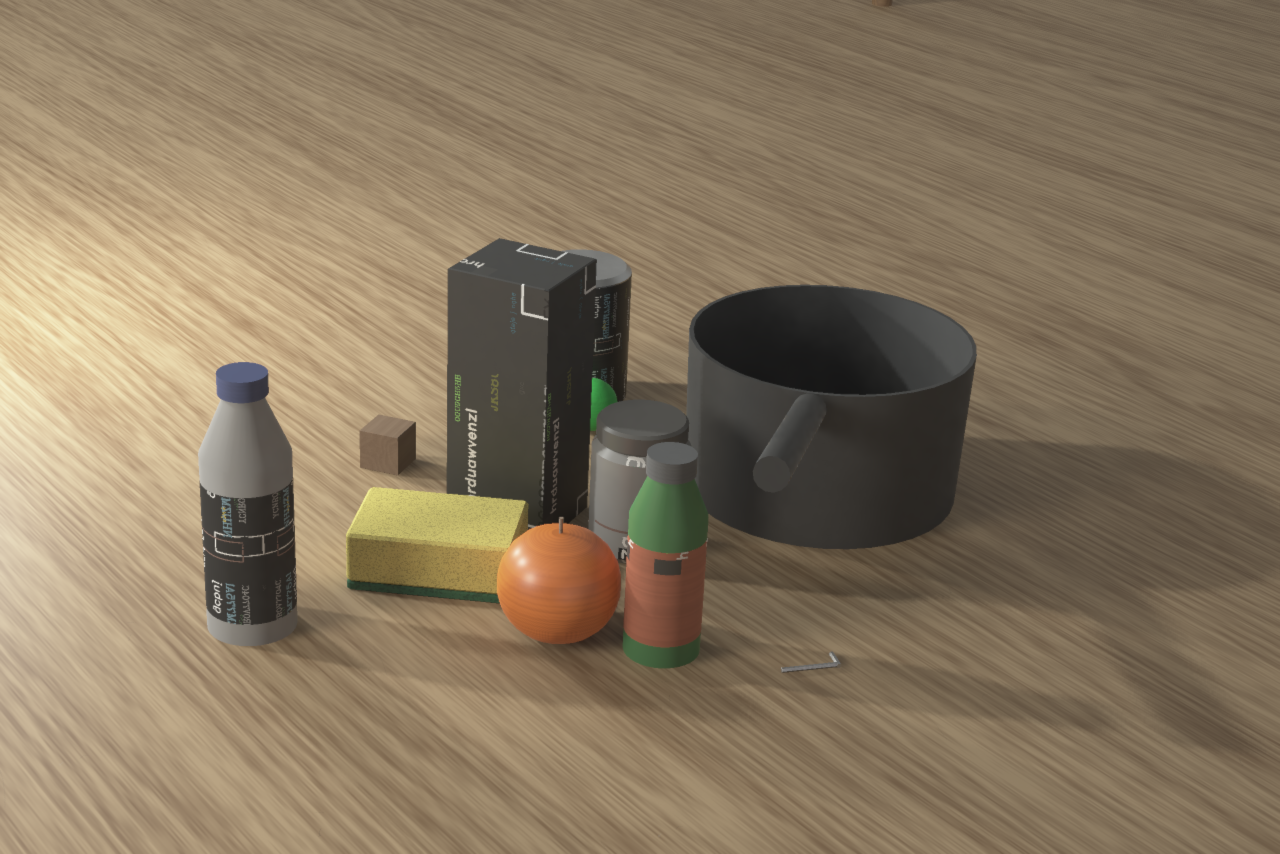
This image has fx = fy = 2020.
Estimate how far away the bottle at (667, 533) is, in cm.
124.8
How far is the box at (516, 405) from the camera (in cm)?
134.1
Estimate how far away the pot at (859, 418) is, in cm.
138.1
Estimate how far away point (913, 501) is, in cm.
137.2
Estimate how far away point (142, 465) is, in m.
1.44
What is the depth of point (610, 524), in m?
1.32
